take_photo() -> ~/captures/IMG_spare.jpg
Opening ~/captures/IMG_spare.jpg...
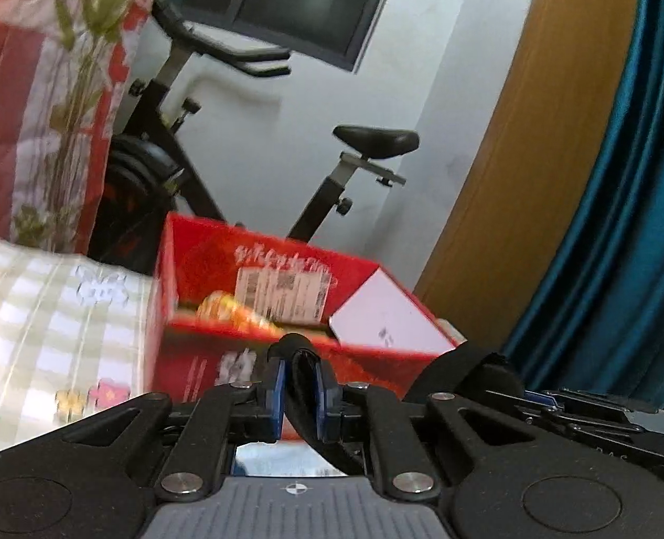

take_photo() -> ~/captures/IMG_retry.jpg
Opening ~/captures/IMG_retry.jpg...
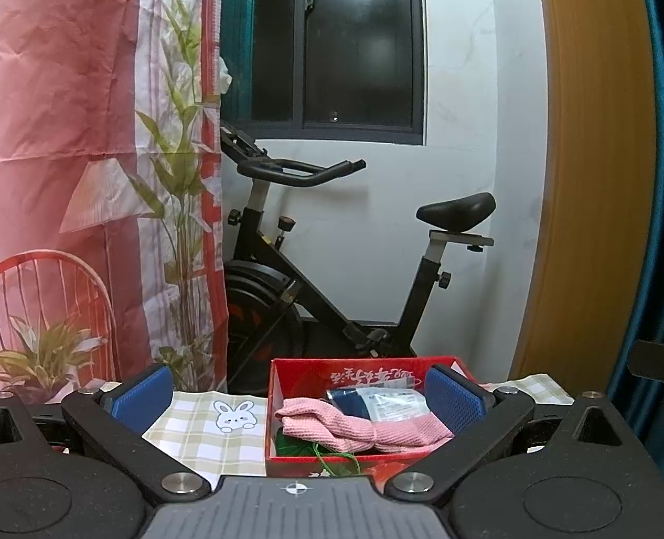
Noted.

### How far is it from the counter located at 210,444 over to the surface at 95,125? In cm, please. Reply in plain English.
Around 58.7 cm, point to point.

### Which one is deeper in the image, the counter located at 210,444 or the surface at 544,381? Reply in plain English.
The surface at 544,381 is the more distant one.

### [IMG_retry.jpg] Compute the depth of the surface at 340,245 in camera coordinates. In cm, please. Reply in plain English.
Around 150.0 cm.

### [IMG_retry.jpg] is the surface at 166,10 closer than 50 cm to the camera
no

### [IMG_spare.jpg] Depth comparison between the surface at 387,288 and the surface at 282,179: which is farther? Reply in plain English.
That's the surface at 282,179.

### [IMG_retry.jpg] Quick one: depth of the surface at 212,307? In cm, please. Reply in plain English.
Depth: 112.1 cm.

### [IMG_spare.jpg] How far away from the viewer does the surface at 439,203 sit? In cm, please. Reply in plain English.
About 107.4 cm from the camera.

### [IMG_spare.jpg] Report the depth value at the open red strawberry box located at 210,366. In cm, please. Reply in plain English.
That's 27.5 cm.

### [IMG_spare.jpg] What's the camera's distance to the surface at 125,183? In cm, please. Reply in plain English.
100.1 cm or so.

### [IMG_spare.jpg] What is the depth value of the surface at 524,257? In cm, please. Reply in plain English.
Depth: 88.6 cm.

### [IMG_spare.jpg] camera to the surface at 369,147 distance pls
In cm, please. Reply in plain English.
104.5 cm from the camera.

